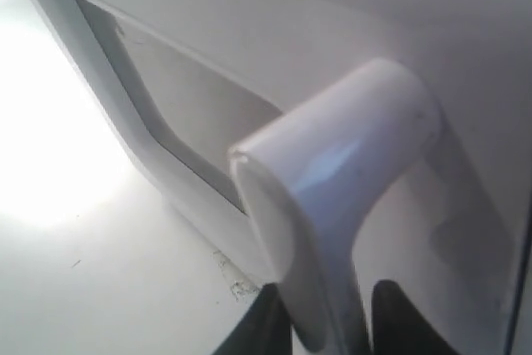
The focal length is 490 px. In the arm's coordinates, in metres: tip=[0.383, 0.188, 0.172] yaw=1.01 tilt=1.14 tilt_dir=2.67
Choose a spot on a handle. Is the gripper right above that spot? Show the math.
Handle: at (330, 173)
Going straight down, the gripper lands at: (325, 333)
Gap right in the picture ≈ 0.009 m
Gap up in the picture ≈ 0.000 m
Picture right, in the arm's axes = (cos(yaw), sin(yaw)) = (cos(1.01), sin(1.01)) = (0.532, 0.847)
Picture up, in the arm's axes = (-sin(yaw), cos(yaw)) = (-0.847, 0.532)
Move = gap right × picture right + gap up × picture up = 0.009 × (0.532, 0.847) + 0.000 × (-0.847, 0.532) = (0.005, 0.008) m
Target = tip + move = (0.383, 0.188) + (0.005, 0.008) = (0.388, 0.196) m
Length of the move = √(0.005² + 0.008²) = 0.009 m
Lined up (within 0.02 m)? 0.009 < 0.02, so yes
